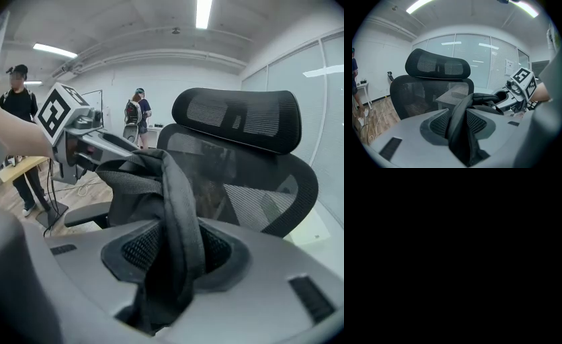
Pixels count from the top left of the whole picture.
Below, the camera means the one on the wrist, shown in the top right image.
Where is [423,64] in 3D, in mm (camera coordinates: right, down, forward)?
(-156, -90, 196)

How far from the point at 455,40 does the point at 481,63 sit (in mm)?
1052

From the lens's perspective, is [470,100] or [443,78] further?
[443,78]

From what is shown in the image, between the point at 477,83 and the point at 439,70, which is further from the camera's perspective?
the point at 477,83

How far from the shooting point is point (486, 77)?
1.227 m

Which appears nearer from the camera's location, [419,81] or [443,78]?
[419,81]

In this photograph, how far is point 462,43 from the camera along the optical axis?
119.2 centimetres

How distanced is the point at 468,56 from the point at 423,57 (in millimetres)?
1300

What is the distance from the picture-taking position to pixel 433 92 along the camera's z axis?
237 mm

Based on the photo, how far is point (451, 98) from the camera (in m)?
0.299

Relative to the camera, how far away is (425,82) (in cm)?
21.5

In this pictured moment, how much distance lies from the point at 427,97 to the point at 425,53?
229 millimetres

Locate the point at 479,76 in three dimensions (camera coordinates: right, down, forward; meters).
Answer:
(0.599, -0.220, 1.264)

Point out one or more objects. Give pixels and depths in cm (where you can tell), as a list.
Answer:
- headrest (437, 67): 25.1 cm
- black padded strap (459, 131)

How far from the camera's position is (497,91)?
0.171 metres

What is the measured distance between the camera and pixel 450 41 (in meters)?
1.236

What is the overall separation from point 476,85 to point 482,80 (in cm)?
23.7

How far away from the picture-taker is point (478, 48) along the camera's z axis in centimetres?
114.0
